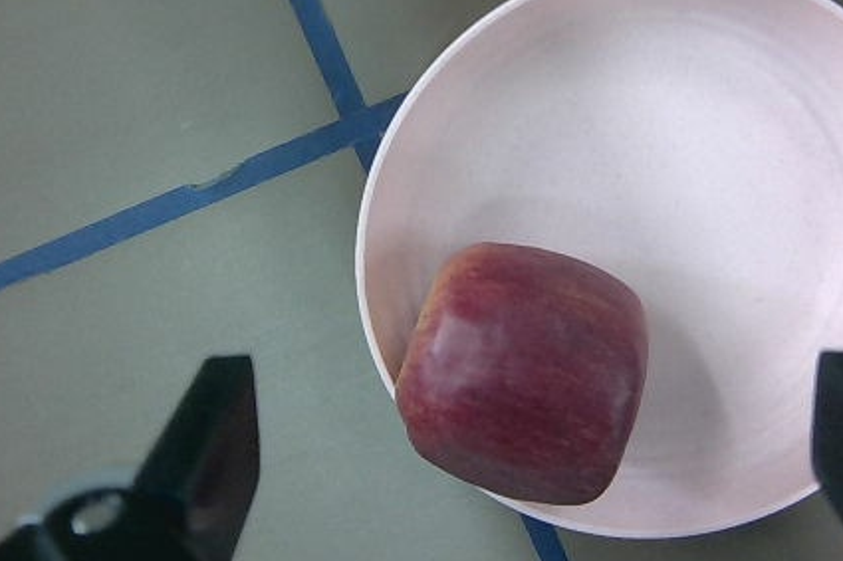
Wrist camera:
[request] To narrow the gripper's gap from the plate seen at (677, 121), is a move to the left or to the right needed? Answer in JSON.
[reply] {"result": "right"}
[request] To reach the apple, which way would the plate seen at (677, 121) need to slide across the image, right or left? Answer in JSON.
[reply] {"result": "left"}
[request] quick one: in the image, would the apple go down or up to get to the plate seen at (677, 121)? Answer in JSON.
[reply] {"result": "up"}
